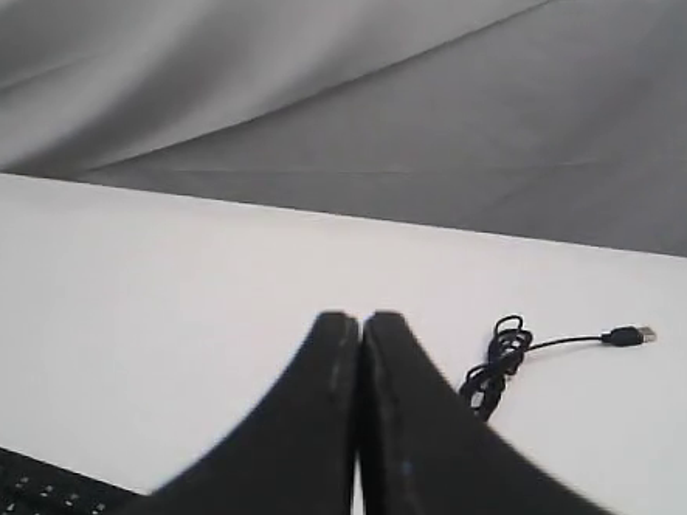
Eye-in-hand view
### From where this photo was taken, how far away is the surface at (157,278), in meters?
0.673 m.

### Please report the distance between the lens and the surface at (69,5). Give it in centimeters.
Roughly 101.8 cm from the viewpoint.

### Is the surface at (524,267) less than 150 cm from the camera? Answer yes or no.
yes

